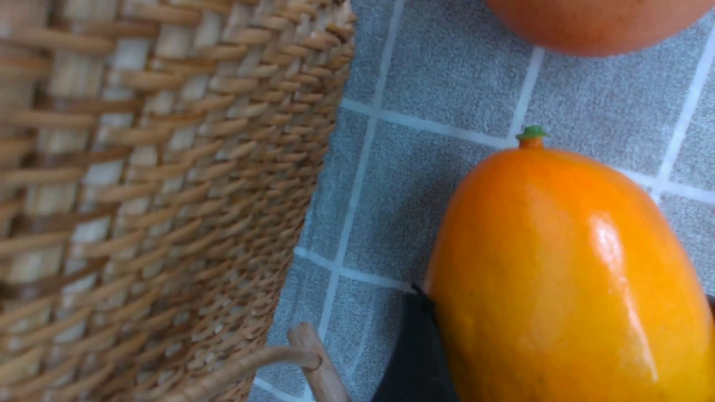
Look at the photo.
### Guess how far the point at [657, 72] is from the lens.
about 12.3 cm

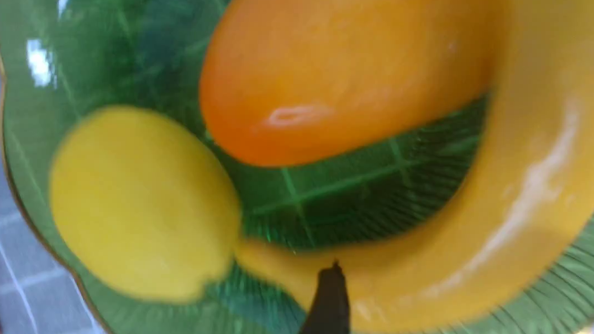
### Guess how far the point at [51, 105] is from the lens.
about 21.8 cm

